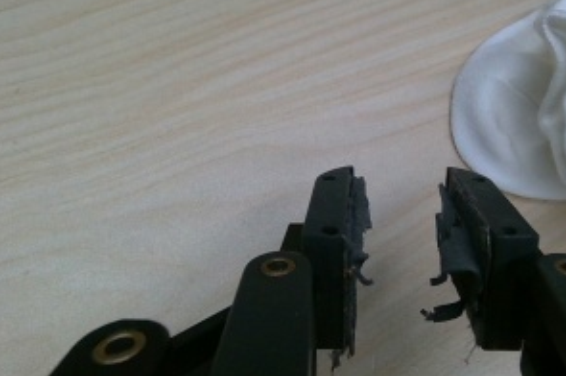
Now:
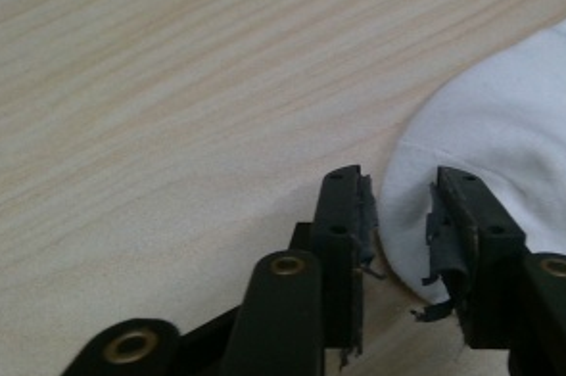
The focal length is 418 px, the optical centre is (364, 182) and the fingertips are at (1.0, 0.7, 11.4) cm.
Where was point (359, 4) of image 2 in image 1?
[394, 29]
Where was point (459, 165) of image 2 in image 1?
[469, 166]
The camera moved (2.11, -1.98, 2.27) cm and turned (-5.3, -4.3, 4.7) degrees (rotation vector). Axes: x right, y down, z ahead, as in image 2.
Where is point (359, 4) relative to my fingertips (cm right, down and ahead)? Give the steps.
Same point in image 1: (394, 29)
Lens distortion: small
With the camera's turn undone = (394, 29) rotated by (5.3, 4.3, -4.7) degrees = (413, -21)
Parallax in x = 413 − 359 = 54 px
Pixels from centre = 413 − 364 = 49 px
Depth = (focal length × move right − pixels from centre × move ahead) / parallax = (418 × 2.11 − 49 × 2.27) / 54 = (881.98 − 111.23) / 54 = 770.75 / 54 = 14.3 cm
Right of the camera = (x − centre x) × depth / focal length = (359 − 364) × 14.3 / 418 = -0.2 cm
Down from the camera = (y − centre y) × depth / focal length = (4 − 182) × 14.3 / 418 = -6.1 cm
Offset = (right, down, depth) − fingertips = (-0.2, -6.1, 14.3) − (1.0, 0.7, 11.4) = (-1.2, -6.8, 2.9) cm
Between the fingers? no
